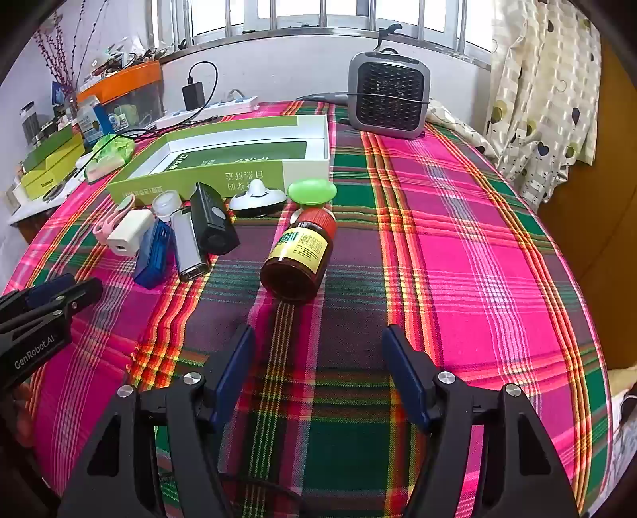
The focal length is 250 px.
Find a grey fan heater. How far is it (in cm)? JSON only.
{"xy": [385, 99], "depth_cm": 27.2}
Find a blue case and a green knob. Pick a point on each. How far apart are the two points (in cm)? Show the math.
Blue case: pixel (149, 272), depth ≈ 13.2 cm
Green knob: pixel (313, 191), depth ≈ 15.8 cm
Offset across the image ≈ 11.9 cm
Depth offset = 15.8 − 13.2 = 2.6 cm
Total distance = √(offset across the image² + depth offset²) = √(11.9² + 2.6²) = 12.2 cm
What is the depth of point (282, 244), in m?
0.124
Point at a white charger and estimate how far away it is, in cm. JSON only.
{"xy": [124, 240], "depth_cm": 14.8}
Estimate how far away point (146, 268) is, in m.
0.130
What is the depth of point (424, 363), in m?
0.082
